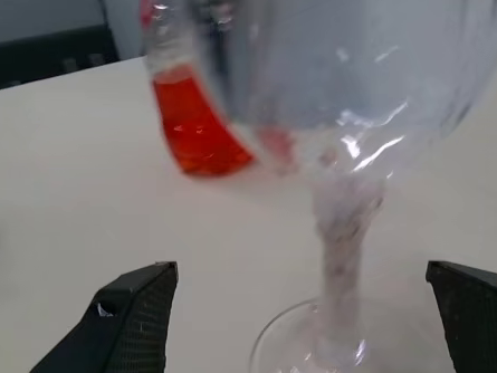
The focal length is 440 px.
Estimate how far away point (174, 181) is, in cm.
31.8
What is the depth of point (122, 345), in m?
0.067
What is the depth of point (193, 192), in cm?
30.2
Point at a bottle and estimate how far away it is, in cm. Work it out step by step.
Position in the image: (204, 149)
Opposite edges: (142, 2), (220, 174)
Size in the image = sqrt((220 - 142)^2 + (174 - 2)^2) = 189 px
True size ≈ 11.6 cm
Distance from the camera = focal length * true size / size in the image = 440 * 11.6 / 189 = 27.0 cm
